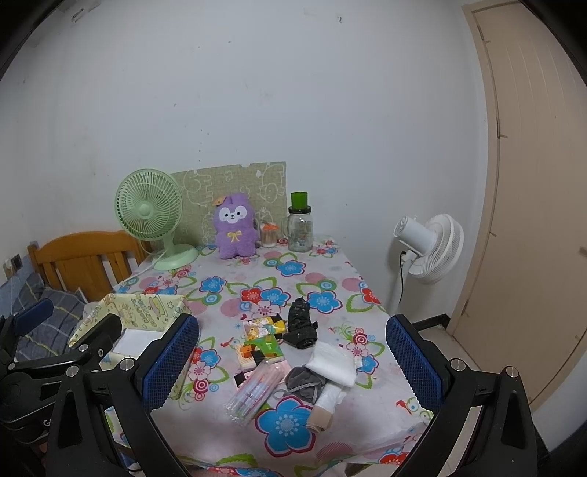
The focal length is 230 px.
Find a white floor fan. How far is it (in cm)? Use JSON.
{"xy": [429, 250], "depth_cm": 72.1}
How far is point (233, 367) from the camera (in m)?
0.329
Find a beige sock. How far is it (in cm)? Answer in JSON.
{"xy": [321, 417], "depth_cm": 23.0}
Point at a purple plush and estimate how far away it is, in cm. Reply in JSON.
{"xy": [235, 228], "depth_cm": 68.8}
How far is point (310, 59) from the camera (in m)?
0.580
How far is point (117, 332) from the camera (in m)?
0.115
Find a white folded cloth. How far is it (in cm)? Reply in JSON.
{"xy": [332, 367], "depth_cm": 26.0}
